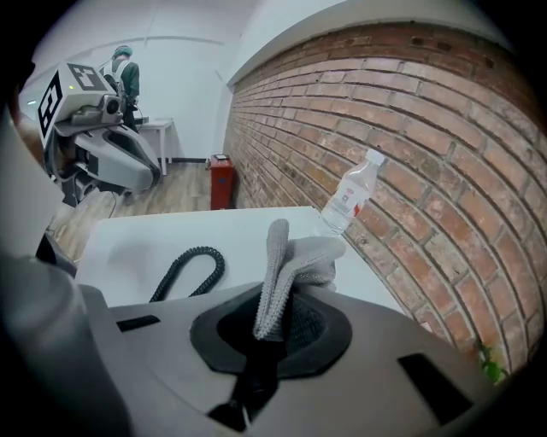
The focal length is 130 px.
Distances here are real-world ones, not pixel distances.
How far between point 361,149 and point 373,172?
158 mm

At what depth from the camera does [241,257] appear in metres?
0.216

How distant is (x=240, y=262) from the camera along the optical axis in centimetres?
20.8

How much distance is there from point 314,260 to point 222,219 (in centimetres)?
22.6

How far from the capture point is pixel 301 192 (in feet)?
1.649

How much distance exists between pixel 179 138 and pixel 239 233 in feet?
8.379

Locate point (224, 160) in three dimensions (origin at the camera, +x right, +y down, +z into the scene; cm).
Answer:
(-47.7, -54.0, 111.4)

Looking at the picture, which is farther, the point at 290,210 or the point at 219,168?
the point at 219,168

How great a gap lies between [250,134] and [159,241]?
102.7cm

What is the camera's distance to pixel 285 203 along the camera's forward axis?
0.596 metres

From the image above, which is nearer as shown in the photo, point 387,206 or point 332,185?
point 387,206

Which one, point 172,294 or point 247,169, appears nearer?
point 172,294

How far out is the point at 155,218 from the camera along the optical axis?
0.207 metres

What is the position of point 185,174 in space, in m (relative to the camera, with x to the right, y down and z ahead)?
(-1.414, -0.686, 1.737)

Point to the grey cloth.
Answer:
[296,257]

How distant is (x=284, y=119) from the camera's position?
1.805 feet

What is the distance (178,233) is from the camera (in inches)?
8.10

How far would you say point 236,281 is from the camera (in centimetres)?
18.0
